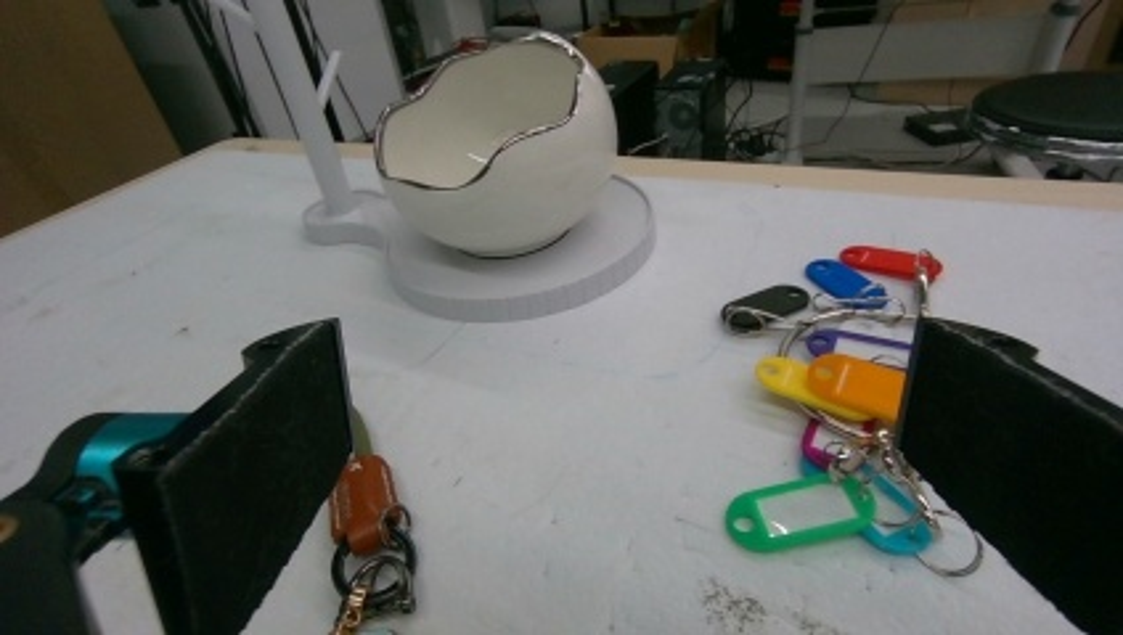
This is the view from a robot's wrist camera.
Q: Not the length, the width: how wide is the white eggshell-shaped bowl near column 509, row 93 in centimeters?
A: 12.5 centimeters
Q: Tell me how far into the scene the white eggshell-shaped bowl near column 509, row 93 sits, measured from the camera. (Unit: centimeters)
A: 34.9 centimeters
Q: Tell me the distance from the viewpoint to the orange tag near column 364, row 506. (Unit: centimeters)
A: 20.4 centimeters
